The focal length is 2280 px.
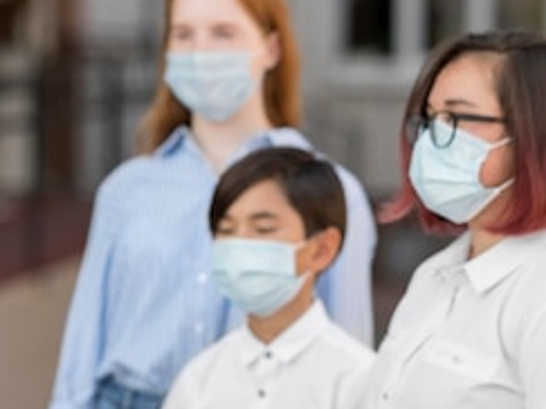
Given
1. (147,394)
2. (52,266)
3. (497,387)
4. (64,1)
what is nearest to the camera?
(497,387)

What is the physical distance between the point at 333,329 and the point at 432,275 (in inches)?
15.0

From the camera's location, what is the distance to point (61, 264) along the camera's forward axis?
13288mm

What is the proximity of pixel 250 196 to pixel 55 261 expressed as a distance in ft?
29.7

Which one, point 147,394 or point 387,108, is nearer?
point 147,394

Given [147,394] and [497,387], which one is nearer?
[497,387]

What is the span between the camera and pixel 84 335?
4554 millimetres

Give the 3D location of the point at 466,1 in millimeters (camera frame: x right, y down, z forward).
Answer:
(2121, -2236, 25308)

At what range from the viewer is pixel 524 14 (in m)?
25.2

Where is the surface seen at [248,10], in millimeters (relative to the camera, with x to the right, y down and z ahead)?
(-51, -396, 4661)

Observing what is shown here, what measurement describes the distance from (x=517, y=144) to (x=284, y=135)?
85 centimetres

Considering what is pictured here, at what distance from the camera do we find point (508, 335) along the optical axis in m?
3.79

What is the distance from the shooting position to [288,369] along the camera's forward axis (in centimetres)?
427

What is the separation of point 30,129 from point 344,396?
11.4 m

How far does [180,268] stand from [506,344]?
93 cm

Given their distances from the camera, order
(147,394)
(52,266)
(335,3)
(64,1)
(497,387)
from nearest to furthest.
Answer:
(497,387), (147,394), (52,266), (64,1), (335,3)

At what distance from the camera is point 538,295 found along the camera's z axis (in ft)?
12.5

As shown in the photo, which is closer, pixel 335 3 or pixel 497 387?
pixel 497 387

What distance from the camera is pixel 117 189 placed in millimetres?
4589

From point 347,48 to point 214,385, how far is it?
21.2 meters

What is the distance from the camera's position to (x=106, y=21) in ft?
73.5

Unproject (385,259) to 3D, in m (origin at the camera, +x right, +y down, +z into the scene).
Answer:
(0.86, 0.42, 17.62)

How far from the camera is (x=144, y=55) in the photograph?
2237 cm
